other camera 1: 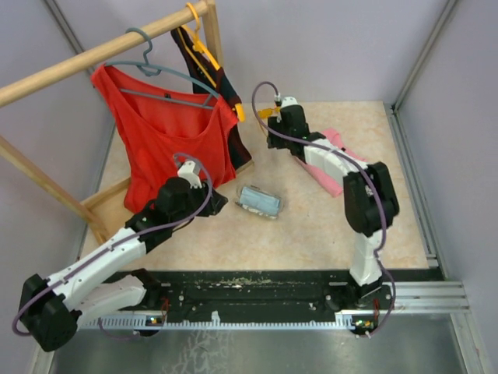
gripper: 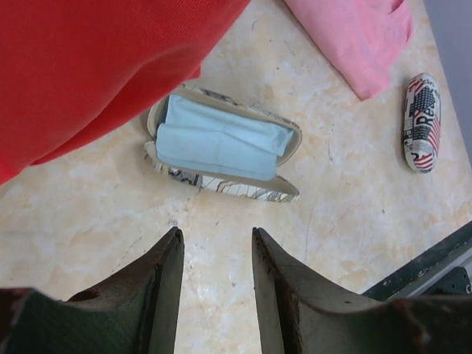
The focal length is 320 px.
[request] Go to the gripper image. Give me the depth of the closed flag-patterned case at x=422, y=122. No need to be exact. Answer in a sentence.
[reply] The camera sees the closed flag-patterned case at x=422, y=122 at a depth of 0.46 m.
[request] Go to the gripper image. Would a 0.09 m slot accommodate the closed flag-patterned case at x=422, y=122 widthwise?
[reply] Yep
